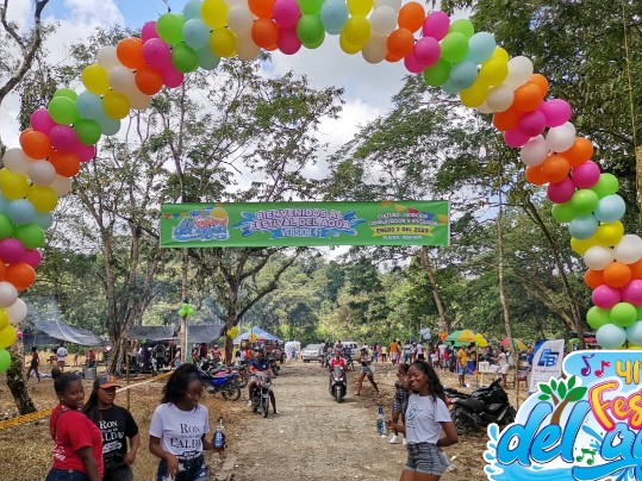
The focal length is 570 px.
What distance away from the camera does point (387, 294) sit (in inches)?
2016

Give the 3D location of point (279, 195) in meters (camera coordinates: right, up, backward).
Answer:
(-1.70, 1.78, -22.92)

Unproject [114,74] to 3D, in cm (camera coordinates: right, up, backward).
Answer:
(-201, 162, -551)

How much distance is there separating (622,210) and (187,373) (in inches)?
175

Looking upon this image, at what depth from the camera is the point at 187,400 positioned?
402 centimetres

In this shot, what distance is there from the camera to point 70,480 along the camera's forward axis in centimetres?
331

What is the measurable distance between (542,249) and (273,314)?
150 ft

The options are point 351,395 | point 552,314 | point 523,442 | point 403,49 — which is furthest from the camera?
point 552,314

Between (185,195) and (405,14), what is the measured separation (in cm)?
1567

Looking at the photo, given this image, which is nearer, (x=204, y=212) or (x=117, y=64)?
(x=117, y=64)

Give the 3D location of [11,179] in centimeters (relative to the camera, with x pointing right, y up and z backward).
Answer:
(-297, 59, -532)

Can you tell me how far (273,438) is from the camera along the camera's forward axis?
33.6ft

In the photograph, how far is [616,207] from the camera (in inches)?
229

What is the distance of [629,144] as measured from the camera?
35.6 ft

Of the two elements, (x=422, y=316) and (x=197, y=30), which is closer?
(x=197, y=30)

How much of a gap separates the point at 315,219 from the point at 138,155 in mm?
11018

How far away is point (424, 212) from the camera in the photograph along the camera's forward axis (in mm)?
10884

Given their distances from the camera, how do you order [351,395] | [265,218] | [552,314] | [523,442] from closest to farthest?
[523,442]
[265,218]
[351,395]
[552,314]

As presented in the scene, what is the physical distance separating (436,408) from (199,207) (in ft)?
24.1

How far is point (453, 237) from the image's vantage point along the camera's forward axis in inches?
815

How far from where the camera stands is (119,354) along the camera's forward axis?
1961 centimetres

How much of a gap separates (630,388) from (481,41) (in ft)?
11.2
